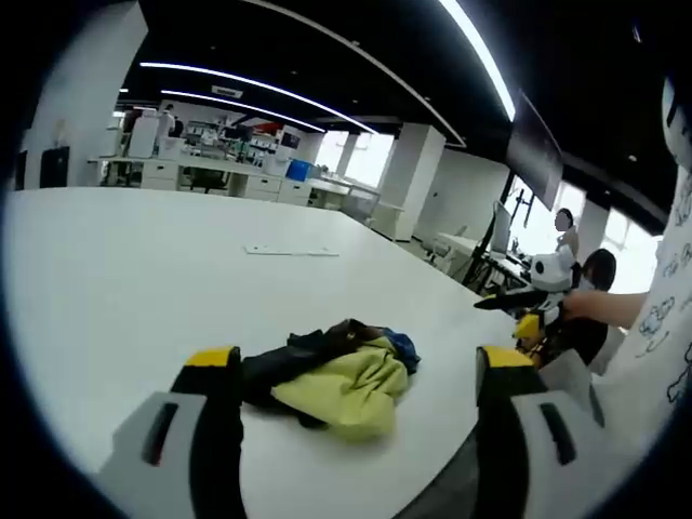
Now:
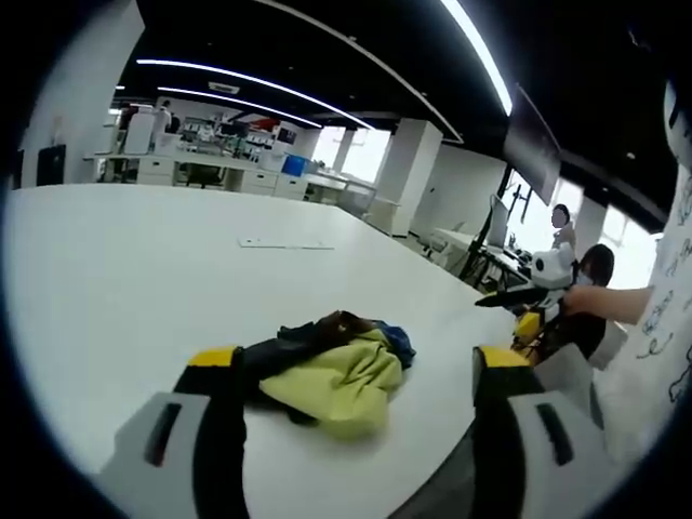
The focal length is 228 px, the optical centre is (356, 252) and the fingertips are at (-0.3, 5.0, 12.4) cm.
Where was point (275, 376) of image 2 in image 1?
[286, 383]
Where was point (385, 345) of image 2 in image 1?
[391, 352]
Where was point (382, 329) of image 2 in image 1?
[388, 336]
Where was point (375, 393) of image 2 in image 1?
[382, 398]
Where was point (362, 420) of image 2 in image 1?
[370, 424]
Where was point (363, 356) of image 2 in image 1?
[371, 362]
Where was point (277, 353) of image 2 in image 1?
[289, 360]
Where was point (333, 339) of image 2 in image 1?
[342, 346]
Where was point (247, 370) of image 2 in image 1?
[257, 376]
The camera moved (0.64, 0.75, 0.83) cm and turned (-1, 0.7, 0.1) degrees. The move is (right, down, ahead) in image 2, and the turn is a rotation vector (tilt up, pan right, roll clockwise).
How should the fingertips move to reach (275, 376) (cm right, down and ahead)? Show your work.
In image 1: (286, 383)
Lens distortion: too large to triangulate
Depth ≈ 19.8 cm
Right of the camera ≈ -8.4 cm
Down from the camera ≈ 12.8 cm
Offset = (right, down, depth) - fingertips = (-8.4, 12.8, 19.8) - (-0.3, 5.0, 12.4) = (-8.1, 7.8, 7.4) cm
Between the fingers? no
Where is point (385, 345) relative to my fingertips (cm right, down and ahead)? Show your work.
In image 1: (391, 352)
Lens distortion: small
Without the rotation = (391, 352) rotated by (1, -0.7, -0.1) degrees = (388, 347)
Parallax in x = 388 - 385 = 3 px, too small to triangulate
Depth ≈ 28.4 cm
Right of the camera ≈ 3.9 cm
Down from the camera ≈ 12.5 cm
Offset = (right, down, depth) - fingertips = (3.9, 12.5, 28.4) - (-0.3, 5.0, 12.4) = (4.2, 7.5, 16.0) cm
Between the fingers? no
